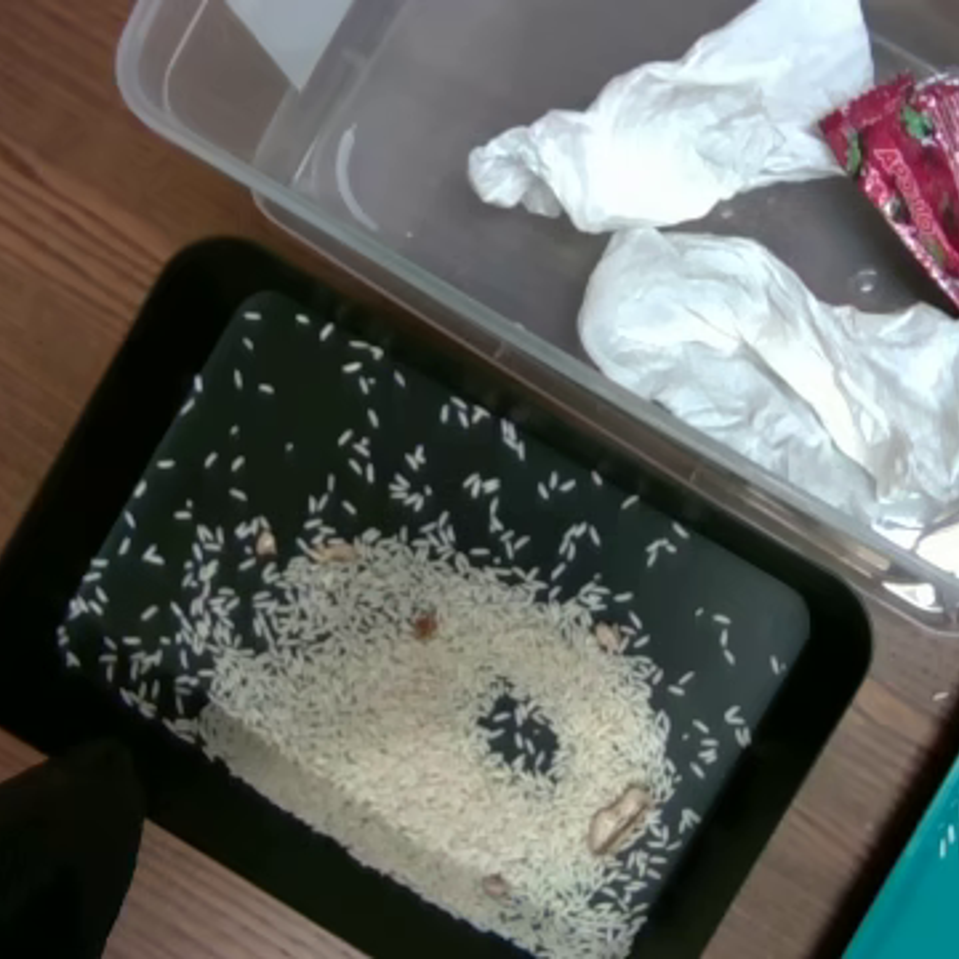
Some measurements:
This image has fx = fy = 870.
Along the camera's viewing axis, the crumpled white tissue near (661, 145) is 290 millimeters out.
